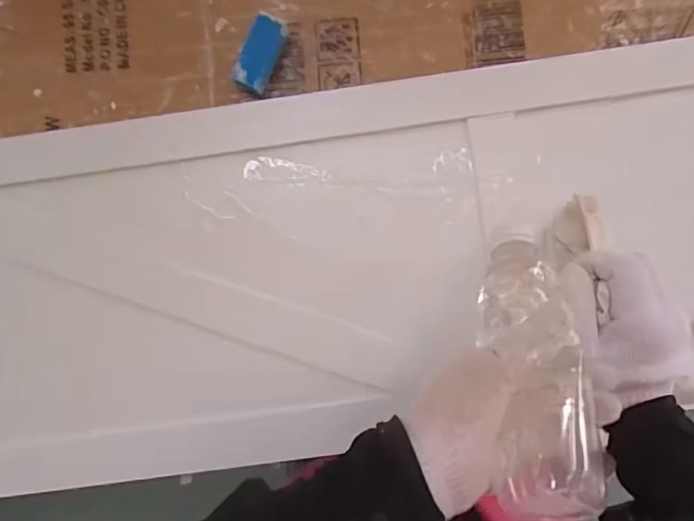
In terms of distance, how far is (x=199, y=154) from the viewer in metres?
0.435

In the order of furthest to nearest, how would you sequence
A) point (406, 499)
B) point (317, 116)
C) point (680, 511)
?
point (317, 116) → point (680, 511) → point (406, 499)

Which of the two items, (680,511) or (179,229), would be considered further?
(179,229)

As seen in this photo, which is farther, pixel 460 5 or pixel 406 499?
pixel 460 5

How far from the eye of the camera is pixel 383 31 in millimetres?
448

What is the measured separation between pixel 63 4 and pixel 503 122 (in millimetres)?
395

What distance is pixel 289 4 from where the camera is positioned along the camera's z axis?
44.4cm

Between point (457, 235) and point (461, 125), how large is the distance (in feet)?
0.302

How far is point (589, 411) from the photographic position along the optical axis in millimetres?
291

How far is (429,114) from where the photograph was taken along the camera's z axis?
43.3 cm

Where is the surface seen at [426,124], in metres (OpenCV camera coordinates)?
(0.067, -0.115, 0.432)

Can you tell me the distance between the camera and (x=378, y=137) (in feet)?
1.414

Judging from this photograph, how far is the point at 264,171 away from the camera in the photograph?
43.5cm

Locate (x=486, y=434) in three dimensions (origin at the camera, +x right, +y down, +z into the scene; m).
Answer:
(0.078, 0.096, 0.292)

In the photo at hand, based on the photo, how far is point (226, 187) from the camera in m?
0.438

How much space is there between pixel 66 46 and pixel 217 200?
192 millimetres

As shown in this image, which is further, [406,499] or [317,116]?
[317,116]

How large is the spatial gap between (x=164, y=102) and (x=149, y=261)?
0.140 meters

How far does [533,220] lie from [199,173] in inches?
11.04

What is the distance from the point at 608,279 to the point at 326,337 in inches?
9.01

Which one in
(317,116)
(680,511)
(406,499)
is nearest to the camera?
(406,499)

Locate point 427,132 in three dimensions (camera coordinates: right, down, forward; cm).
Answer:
(6.8, -10.8, 43.2)

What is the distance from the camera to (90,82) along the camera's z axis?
1.474ft
